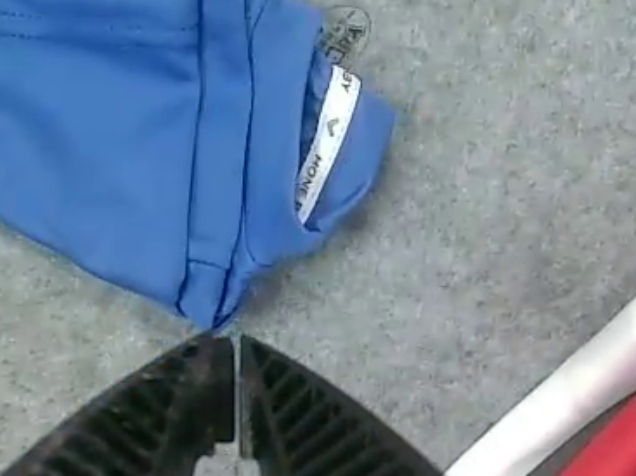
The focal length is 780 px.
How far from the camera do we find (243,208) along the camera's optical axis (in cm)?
25.0

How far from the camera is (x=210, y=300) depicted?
0.825 ft

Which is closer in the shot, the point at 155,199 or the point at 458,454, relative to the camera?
the point at 155,199

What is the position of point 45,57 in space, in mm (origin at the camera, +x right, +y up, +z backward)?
(-85, 56, -243)

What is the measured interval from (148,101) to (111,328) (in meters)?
0.077

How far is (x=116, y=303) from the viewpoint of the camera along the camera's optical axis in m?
0.264

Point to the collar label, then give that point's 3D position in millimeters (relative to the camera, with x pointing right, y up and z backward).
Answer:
(321, 139), at (1, 32, -255)

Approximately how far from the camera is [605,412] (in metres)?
0.281

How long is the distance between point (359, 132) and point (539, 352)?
105 millimetres

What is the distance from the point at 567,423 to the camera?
28.2cm

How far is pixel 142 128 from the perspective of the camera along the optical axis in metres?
0.249

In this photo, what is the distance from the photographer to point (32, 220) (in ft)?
0.808

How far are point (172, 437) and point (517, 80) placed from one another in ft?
0.694

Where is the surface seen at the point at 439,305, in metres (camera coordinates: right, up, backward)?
(0.043, -0.024, -0.281)

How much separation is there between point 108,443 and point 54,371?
0.174 metres

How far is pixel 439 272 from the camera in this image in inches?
11.04

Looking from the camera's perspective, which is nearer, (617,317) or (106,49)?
(106,49)
